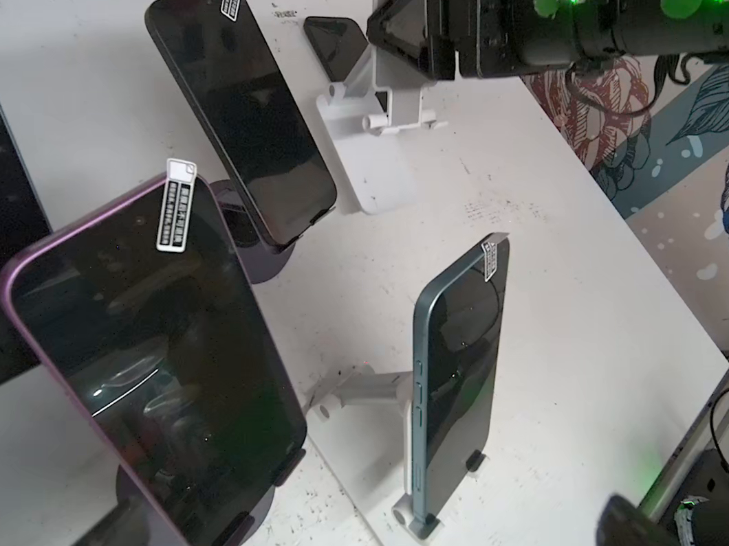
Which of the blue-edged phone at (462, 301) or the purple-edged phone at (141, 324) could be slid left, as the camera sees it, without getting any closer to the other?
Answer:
the purple-edged phone
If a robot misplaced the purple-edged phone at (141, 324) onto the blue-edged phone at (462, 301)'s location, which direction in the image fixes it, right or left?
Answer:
left
